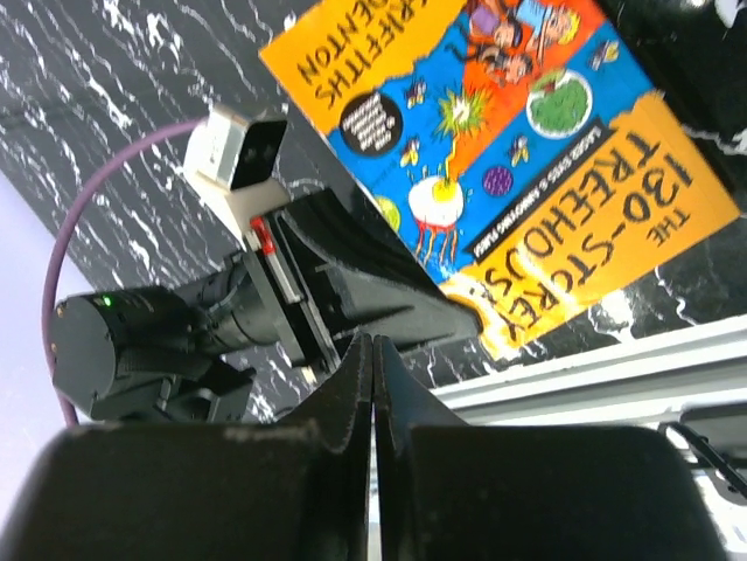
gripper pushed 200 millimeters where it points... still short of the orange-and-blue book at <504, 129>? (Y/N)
N.

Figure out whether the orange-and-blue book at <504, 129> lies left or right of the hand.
Right.

